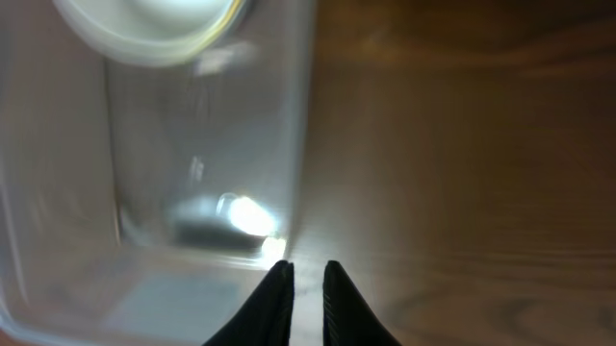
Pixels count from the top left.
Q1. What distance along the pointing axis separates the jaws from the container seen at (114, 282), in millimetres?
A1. 158 mm

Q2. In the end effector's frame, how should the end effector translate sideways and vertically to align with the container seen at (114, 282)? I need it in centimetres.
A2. left 19 cm and down 15 cm

